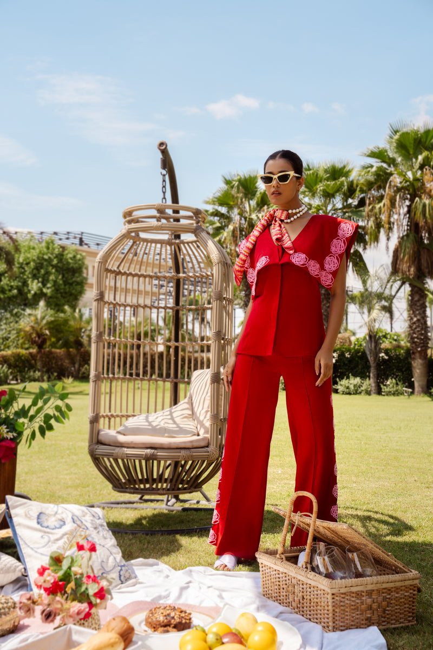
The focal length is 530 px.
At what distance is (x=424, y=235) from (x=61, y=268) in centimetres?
1678

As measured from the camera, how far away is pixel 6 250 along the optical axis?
48.8ft

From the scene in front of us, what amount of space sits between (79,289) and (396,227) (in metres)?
15.7

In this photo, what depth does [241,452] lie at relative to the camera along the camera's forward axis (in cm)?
276

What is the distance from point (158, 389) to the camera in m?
13.2

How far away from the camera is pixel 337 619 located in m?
1.92

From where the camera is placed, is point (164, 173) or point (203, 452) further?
point (164, 173)

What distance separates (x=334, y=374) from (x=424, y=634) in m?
15.6

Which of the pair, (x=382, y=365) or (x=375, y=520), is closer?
(x=375, y=520)

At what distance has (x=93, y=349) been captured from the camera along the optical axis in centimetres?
366

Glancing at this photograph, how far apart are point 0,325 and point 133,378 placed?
2145 centimetres

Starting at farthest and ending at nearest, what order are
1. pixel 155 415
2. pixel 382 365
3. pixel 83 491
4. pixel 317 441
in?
pixel 382 365 > pixel 83 491 > pixel 155 415 > pixel 317 441

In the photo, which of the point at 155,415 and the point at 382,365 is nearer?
the point at 155,415

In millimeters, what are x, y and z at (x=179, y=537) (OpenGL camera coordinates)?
(-222, -1291, -3219)

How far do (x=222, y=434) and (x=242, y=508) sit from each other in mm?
855

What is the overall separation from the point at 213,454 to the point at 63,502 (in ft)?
5.06

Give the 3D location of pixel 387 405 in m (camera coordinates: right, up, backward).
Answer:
(4.03, -1.90, -12.49)

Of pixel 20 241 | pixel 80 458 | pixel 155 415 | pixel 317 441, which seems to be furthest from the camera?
pixel 20 241

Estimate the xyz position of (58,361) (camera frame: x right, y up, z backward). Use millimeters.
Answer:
(-6383, -1478, -21422)

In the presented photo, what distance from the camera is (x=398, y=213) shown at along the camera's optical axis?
1459cm

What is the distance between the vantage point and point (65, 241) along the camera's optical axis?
3394 cm

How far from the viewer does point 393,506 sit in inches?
155

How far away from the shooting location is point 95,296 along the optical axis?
3.62 m
